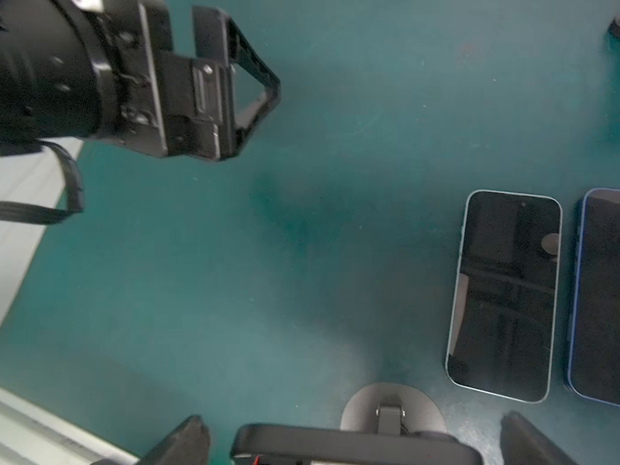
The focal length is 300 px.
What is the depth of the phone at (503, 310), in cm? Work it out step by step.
Actual size ≈ 15.1 cm
Edge pixels: (495, 394), (516, 193)
Size in the image = √((516 - 495)² + (394 - 193)²) = 202 px
Depth = focal length · actual size / size in the image = 300 · 15.1 / 202 = 22.4 cm
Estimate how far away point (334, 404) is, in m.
0.24
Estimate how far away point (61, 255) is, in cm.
33.2
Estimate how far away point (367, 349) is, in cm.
24.9
